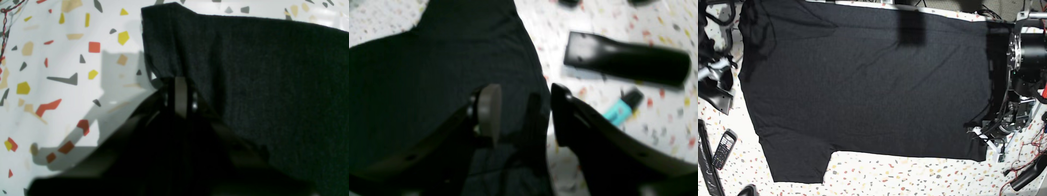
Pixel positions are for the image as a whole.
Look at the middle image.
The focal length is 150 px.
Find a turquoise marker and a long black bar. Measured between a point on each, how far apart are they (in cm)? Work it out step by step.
Turquoise marker: pixel (621, 107), depth ≈ 22.0 cm
Long black bar: pixel (624, 64), depth ≈ 22.4 cm
Difference across the image ≈ 6.5 cm
Depth difference = 22.4 − 22.0 = 0.4 cm
Total distance = √(difference across the image² + depth difference²) = √(6.5² + 0.4²) = 6.5 cm
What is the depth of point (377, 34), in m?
0.32
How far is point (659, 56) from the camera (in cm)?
21.3
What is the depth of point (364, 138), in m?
0.25
